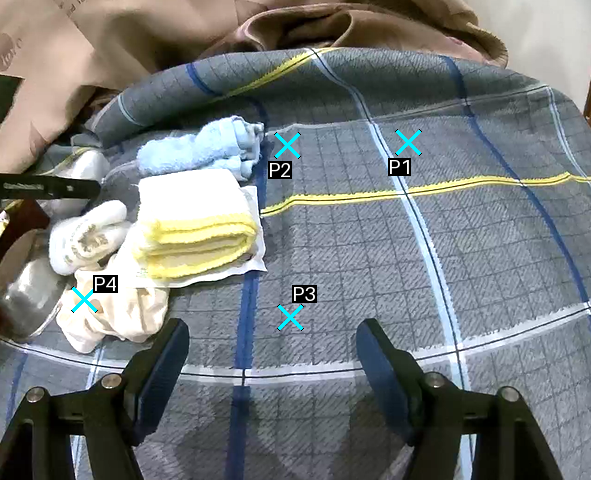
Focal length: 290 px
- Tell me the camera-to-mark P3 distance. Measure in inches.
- Around 5.6 inches.
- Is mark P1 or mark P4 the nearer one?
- Mark P4.
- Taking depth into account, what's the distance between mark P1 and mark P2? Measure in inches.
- Around 4.1 inches.
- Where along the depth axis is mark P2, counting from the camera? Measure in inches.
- Around 9.6 inches.
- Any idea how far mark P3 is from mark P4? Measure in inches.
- Around 5.1 inches.
